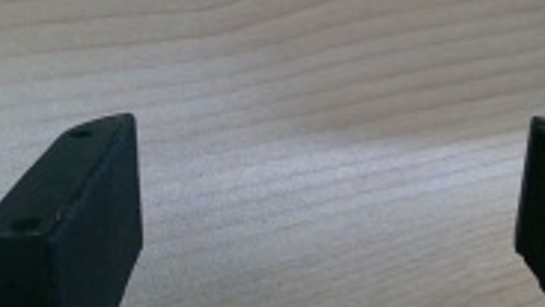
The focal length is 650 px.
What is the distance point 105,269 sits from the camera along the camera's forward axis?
0.087m

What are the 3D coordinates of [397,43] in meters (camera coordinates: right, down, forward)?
(0.036, -0.032, 0.188)

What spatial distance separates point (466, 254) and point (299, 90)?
0.060 metres

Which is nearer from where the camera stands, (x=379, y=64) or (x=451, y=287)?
(x=451, y=287)

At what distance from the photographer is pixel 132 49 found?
0.556 ft

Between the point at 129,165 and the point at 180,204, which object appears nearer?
the point at 129,165

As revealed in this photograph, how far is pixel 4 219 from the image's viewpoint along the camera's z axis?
7.3 cm

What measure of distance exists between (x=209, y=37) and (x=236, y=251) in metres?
0.061

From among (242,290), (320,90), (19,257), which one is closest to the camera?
(19,257)

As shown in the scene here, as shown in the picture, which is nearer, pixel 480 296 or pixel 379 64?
pixel 480 296

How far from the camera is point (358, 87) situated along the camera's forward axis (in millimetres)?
178

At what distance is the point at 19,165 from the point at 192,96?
0.148 feet

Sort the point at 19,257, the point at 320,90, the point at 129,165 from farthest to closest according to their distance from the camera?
the point at 320,90
the point at 129,165
the point at 19,257

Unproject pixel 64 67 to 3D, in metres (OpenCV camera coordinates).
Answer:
(-0.053, -0.022, 0.163)

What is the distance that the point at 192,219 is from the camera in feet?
0.499

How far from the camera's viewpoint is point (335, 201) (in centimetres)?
16.1

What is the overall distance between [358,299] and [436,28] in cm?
8.8

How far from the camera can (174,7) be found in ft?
0.585

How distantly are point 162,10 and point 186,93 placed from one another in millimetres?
27

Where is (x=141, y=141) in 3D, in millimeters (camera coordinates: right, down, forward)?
(-32, -3, 158)

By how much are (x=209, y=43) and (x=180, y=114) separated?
0.079 feet

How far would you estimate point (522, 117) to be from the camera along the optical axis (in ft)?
0.606

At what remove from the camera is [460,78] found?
0.187 meters
